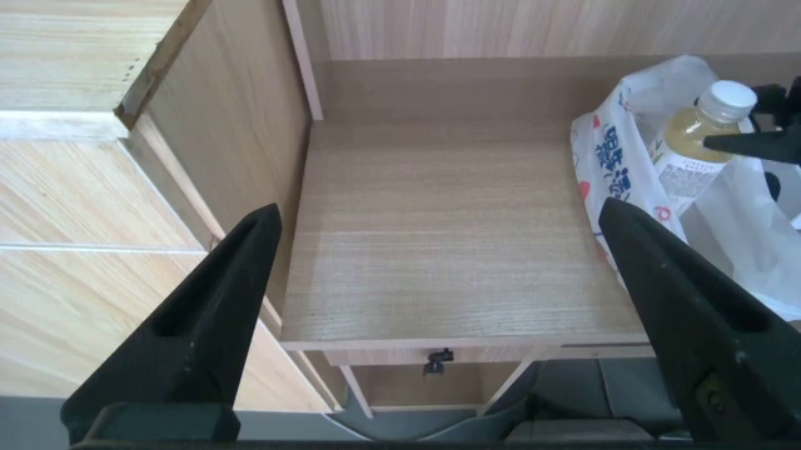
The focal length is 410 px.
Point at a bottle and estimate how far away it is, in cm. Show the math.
Location: (688, 164)
Endpoints: (672, 117), (725, 161)
Apparent span = sqrt((725 - 672)**2 + (161 - 117)**2) = 69 px
Actual span ~ 6.3 cm
Distance from the camera = focal length * actual span / apparent span = 410 * 6.3 / 69 = 37.4 cm
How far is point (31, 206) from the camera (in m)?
0.306
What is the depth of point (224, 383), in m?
0.092
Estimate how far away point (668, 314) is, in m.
0.097
